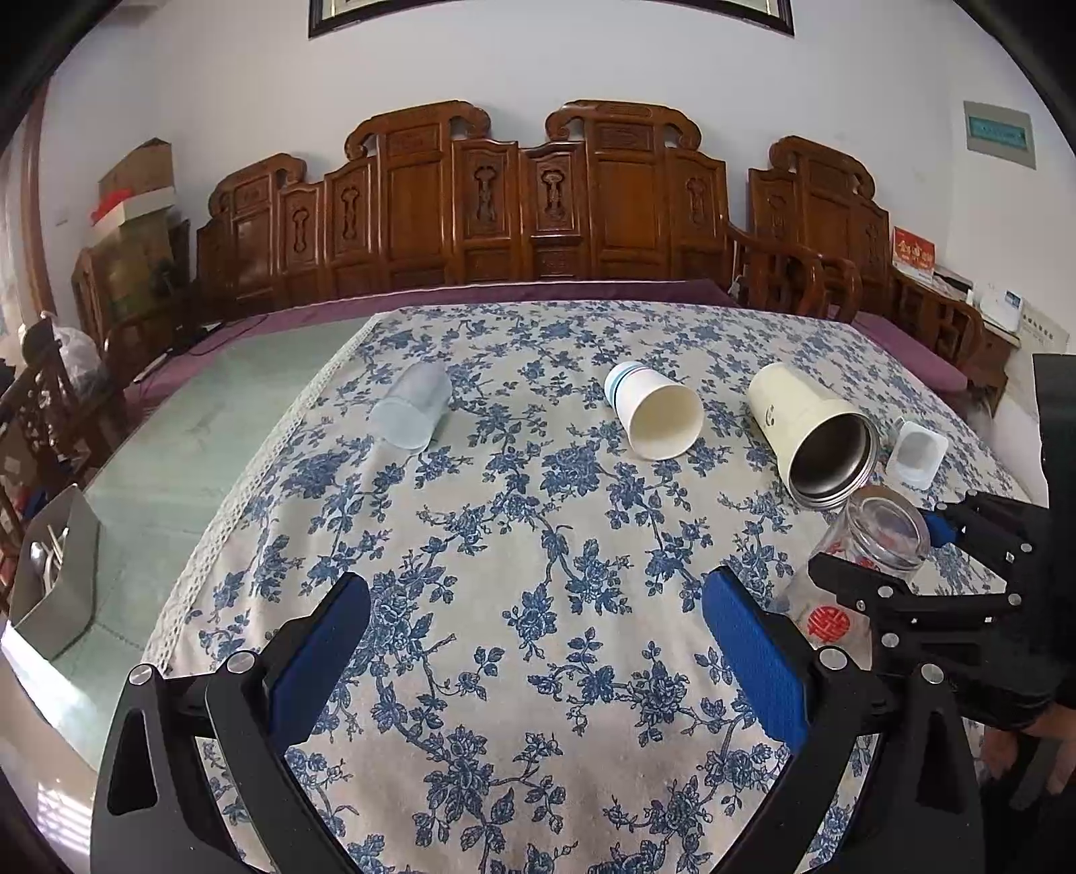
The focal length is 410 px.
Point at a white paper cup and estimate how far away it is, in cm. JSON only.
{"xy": [659, 414], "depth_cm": 32.7}
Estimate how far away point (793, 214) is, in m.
1.096
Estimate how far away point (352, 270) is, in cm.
125.2
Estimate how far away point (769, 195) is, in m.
1.085
